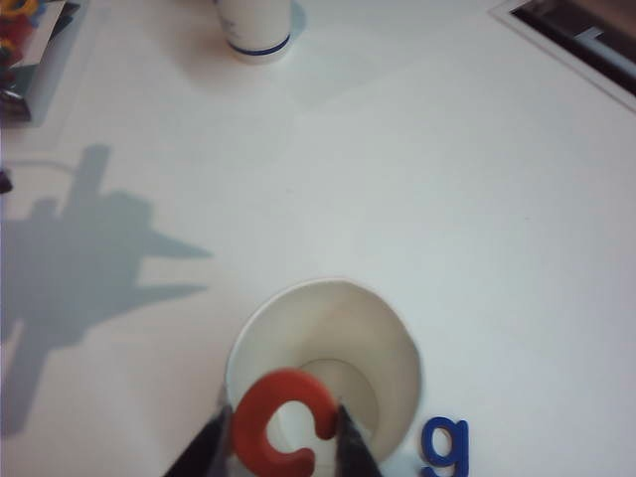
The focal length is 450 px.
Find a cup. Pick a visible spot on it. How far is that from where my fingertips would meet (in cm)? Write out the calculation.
Where the fingertips would meet: at (281, 413), depth ≈ 9.6 cm
Cup: at (256, 25), depth ≈ 34.4 cm
Ahead = object depth - fingertip depth = 34.4 - 9.6 = 24.8 cm
Right of the fingertips ≈ -4.2 cm
Down from the fingertips ≈ -19.7 cm
Distance = √(ahead² + right² + down²) = √(24.8² + (-4.2)² + (-19.7)²) = 31.9 cm
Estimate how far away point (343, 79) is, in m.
0.371
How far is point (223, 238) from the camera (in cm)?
29.3
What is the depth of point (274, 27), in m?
0.354
